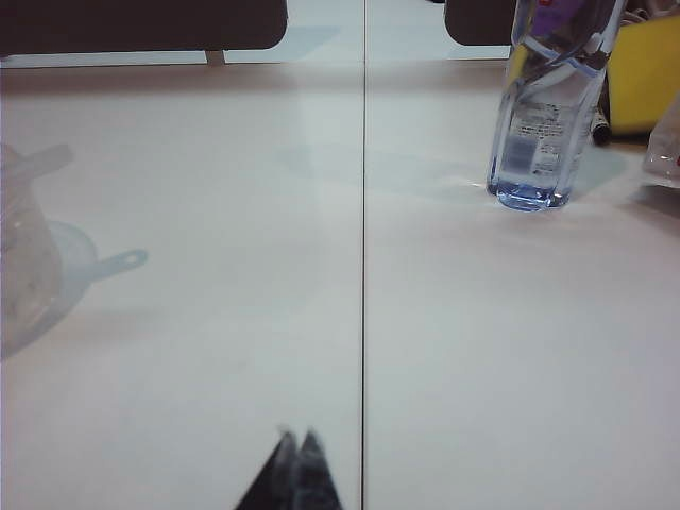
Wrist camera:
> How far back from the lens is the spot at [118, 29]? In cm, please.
~61.9 cm.
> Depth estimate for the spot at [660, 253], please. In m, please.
~0.318 m.
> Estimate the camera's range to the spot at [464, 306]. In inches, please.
~11.1 in.
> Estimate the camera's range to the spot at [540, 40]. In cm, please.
~30.6 cm.
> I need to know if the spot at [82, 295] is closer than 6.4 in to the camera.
No.
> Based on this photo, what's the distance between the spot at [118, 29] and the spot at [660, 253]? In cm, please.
~64.7 cm.
